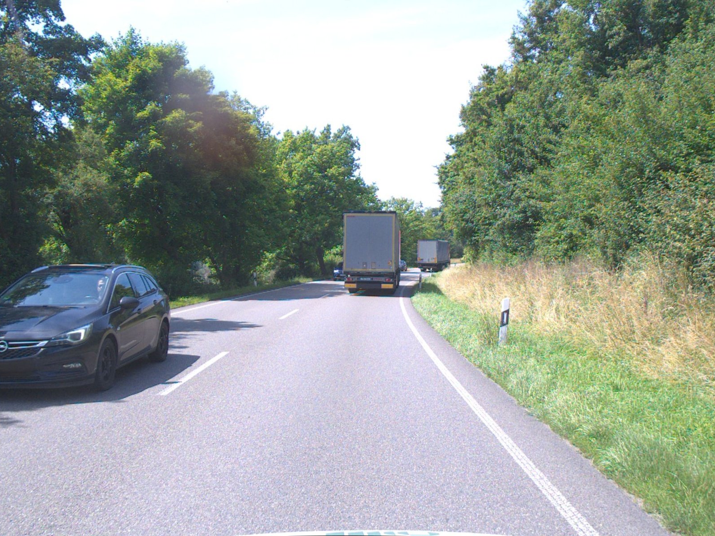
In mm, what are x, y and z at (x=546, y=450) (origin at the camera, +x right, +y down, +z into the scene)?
(1619, 1489, 6213)

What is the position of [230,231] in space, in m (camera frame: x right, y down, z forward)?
(-7.24, -2.01, 40.90)

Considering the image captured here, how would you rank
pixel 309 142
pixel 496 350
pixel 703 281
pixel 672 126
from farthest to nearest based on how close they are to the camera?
pixel 309 142 → pixel 672 126 → pixel 703 281 → pixel 496 350

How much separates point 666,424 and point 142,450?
439 cm

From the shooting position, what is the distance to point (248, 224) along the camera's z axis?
1720 inches

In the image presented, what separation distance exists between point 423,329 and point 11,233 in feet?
37.7

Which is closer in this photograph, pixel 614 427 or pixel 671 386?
pixel 614 427

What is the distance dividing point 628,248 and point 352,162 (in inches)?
1840

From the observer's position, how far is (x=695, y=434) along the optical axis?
234 inches

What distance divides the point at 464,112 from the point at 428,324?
40778 mm

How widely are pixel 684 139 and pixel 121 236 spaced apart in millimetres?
24485

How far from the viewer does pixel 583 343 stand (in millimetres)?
12528

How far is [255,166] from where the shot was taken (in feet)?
128

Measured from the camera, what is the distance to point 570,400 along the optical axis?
738cm

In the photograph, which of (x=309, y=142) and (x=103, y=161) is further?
(x=309, y=142)

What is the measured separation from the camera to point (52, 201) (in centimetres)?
2493

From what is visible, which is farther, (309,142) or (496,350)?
(309,142)

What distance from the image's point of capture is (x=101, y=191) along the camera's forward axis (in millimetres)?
26321

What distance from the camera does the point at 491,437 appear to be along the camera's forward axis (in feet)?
21.5

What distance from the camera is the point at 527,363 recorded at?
33.8 feet

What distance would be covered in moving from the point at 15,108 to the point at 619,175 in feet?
49.4

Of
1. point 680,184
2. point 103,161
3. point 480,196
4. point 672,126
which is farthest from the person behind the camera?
point 480,196

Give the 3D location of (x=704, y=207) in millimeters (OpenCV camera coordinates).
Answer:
(6381, -1057, 13406)
